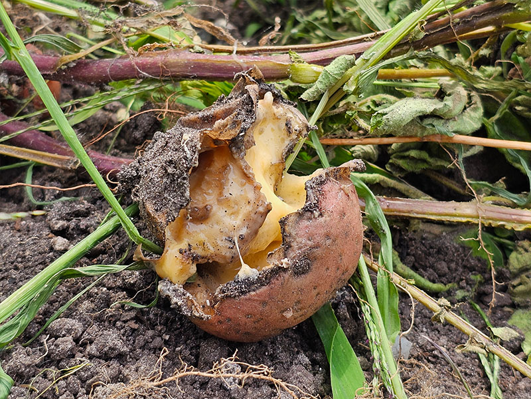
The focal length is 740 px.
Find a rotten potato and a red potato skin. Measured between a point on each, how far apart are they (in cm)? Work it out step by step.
Rotten potato: pixel (245, 215), depth: about 22.5 cm
Red potato skin: pixel (301, 266), depth: about 22.1 cm
Difference across the image: about 2.2 cm
Depth difference = 22.5 - 22.1 = 0.4 cm
Total distance = sqrt(difference across the image^2 + depth difference^2) = sqrt(2.2^2 + 0.4^2) = 2.2 cm
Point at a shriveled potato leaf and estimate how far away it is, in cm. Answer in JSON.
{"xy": [431, 115], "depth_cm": 28.6}
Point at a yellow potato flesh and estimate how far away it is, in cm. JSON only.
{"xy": [228, 204], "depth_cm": 22.8}
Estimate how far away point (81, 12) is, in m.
0.309
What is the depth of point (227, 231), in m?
0.225
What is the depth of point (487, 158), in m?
0.325
